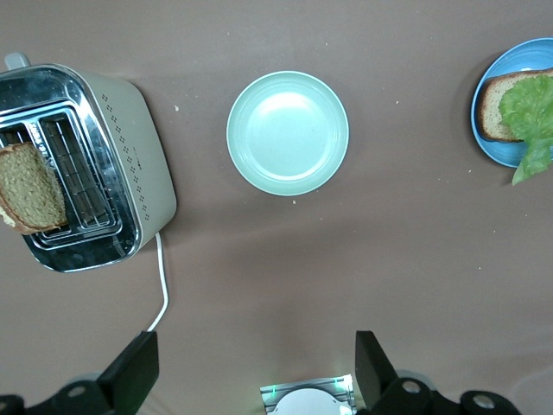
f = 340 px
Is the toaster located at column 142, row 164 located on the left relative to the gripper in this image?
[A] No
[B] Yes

B

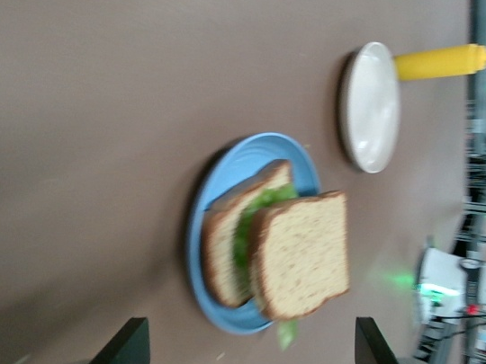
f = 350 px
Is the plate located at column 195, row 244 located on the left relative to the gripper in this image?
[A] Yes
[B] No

A

